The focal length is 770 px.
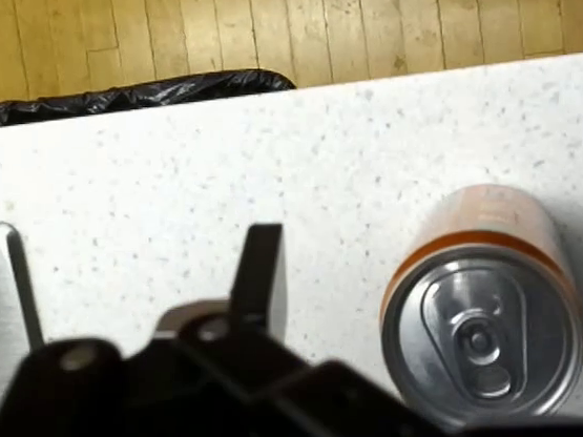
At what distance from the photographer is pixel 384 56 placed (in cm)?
113.9

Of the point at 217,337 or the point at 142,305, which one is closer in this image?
the point at 217,337

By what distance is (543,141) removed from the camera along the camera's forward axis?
287mm

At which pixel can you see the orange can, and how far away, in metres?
[482,309], 0.204 metres

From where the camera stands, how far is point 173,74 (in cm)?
122.7

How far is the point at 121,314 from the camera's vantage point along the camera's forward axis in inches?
13.53

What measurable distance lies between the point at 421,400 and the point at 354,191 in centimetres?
11.2

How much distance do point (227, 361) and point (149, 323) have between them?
238 millimetres

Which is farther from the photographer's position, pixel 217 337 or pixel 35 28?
pixel 35 28

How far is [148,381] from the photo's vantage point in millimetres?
116

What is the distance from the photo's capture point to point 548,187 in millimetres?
290

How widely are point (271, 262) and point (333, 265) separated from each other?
0.580 ft

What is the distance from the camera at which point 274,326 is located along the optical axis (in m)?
0.14

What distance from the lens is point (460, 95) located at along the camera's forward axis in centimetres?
29.3

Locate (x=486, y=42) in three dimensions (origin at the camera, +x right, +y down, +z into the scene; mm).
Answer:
(286, -257, 1097)

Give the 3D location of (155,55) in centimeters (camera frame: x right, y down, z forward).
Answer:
(-21.4, -26.1, 123.0)

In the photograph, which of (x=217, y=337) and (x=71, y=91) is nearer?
(x=217, y=337)

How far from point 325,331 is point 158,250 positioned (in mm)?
79
